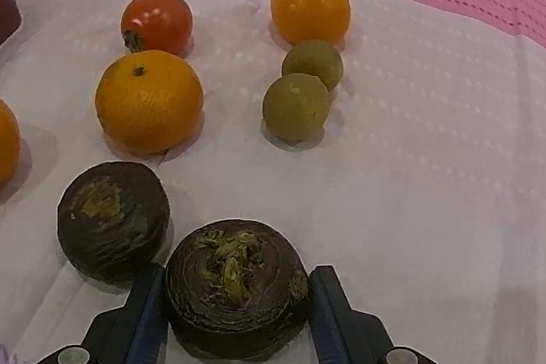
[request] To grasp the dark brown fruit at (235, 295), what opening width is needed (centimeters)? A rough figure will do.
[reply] Best guess: 4 centimeters.
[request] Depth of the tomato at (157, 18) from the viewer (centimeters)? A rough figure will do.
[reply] Depth: 17 centimeters.
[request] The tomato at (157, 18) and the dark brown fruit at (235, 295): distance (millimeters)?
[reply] Around 118 millimeters, point to point.
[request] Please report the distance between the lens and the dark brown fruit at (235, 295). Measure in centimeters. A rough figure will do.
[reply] About 10 centimeters from the camera.
